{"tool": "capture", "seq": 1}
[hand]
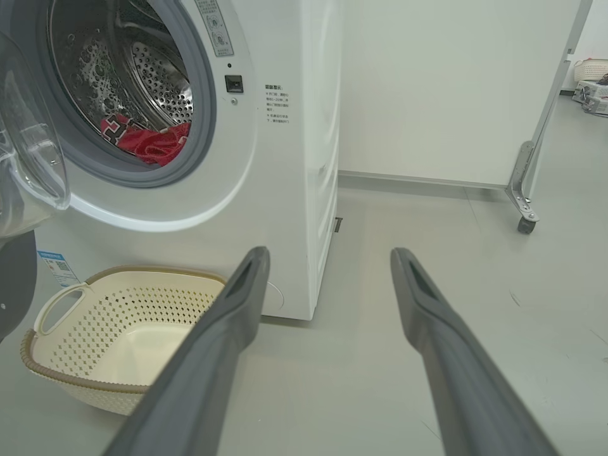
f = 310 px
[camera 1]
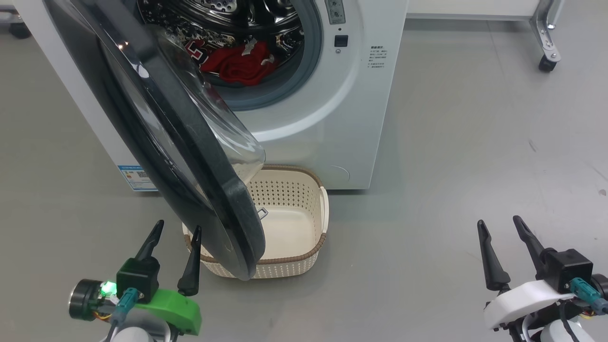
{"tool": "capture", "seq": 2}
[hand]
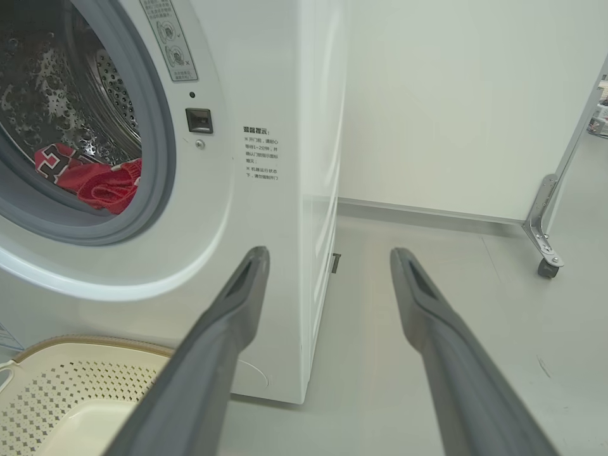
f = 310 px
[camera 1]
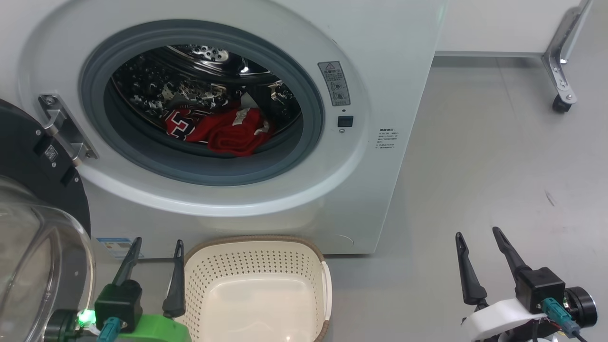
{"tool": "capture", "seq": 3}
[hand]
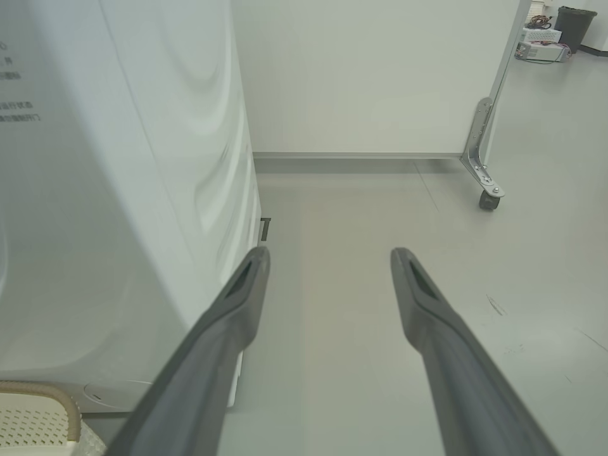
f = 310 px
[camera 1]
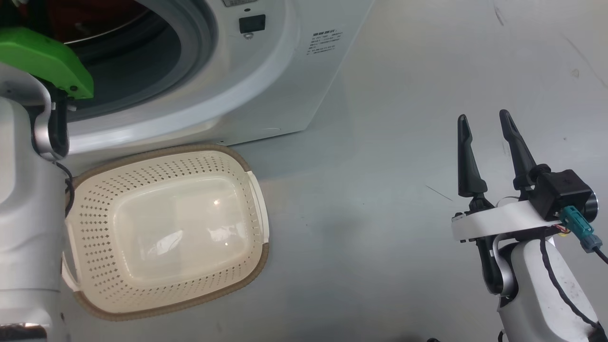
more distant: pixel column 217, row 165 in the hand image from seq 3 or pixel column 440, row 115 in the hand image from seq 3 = pixel column 440, row 115 in the hand image from seq 3
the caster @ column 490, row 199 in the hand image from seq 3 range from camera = 0.744 metres
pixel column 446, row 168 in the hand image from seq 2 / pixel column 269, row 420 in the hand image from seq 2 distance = 0.758 metres
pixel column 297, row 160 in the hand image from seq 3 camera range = 1.005 metres
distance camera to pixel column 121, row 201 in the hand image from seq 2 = 0.403 metres
